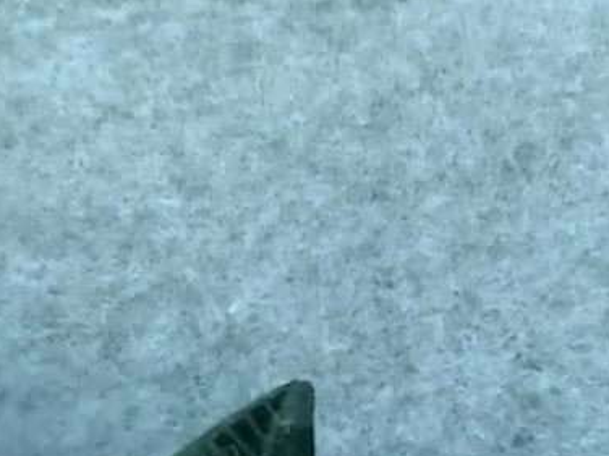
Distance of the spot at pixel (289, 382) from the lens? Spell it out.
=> Five inches
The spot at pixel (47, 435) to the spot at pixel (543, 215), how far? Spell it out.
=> Four inches
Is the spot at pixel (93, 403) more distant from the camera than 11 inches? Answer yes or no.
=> No
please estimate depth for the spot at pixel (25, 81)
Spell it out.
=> Six inches
